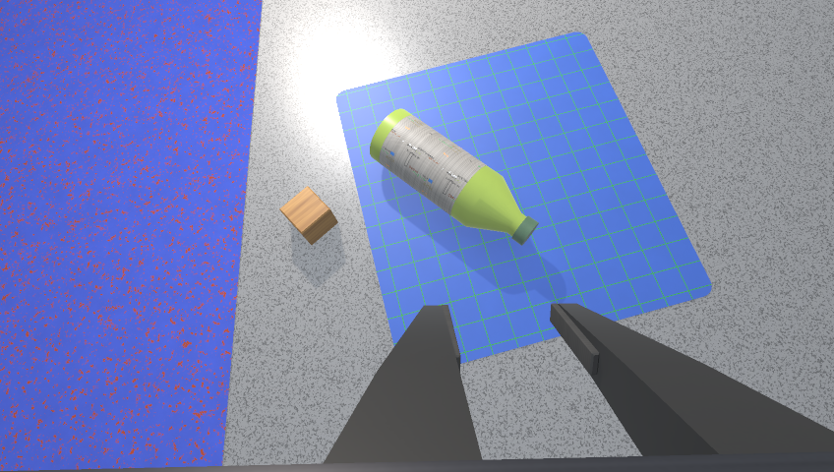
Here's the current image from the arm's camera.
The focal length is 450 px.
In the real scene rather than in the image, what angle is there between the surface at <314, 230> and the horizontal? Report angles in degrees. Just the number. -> 89
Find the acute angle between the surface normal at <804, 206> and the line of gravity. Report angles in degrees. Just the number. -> 0
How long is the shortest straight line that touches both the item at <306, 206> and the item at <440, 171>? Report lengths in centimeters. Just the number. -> 7.8
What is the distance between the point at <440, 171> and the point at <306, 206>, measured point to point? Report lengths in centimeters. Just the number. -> 15.3
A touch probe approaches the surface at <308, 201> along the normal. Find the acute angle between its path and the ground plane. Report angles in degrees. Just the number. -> 90
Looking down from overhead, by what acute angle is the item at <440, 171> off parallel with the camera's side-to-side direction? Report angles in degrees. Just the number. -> 40
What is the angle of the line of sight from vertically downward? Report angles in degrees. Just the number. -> 20
